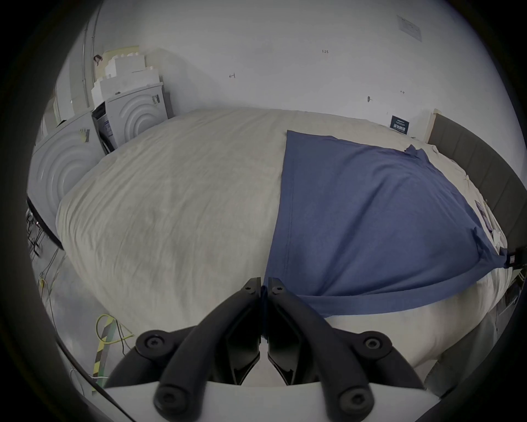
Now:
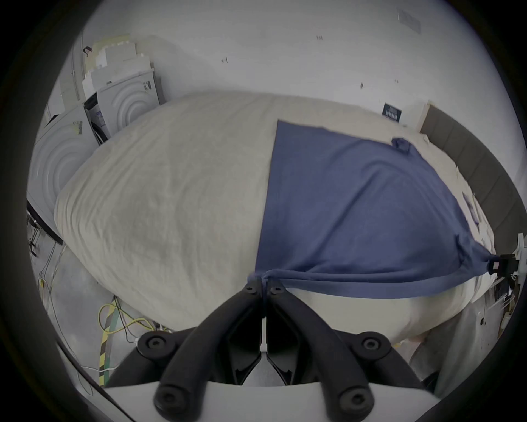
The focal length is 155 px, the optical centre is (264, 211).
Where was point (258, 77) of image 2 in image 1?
[265, 93]
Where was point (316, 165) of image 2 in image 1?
[329, 178]
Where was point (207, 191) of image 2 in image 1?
[208, 207]
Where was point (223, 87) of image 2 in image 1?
[230, 103]
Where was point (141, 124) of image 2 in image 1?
[147, 137]
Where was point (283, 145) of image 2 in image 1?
[293, 158]
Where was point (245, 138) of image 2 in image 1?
[252, 151]
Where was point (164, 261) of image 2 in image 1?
[155, 285]
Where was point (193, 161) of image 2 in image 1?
[195, 175]
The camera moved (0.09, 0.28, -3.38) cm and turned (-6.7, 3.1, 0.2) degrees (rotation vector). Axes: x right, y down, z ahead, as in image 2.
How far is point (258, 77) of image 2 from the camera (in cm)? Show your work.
Match in image 1: (265, 93)
Lens distortion: too large to triangulate
Estimated depth ≈ 82.6 cm
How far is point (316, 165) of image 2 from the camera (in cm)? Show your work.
Match in image 1: (329, 178)
Lens distortion: too large to triangulate
Estimated depth ≈ 29.7 cm
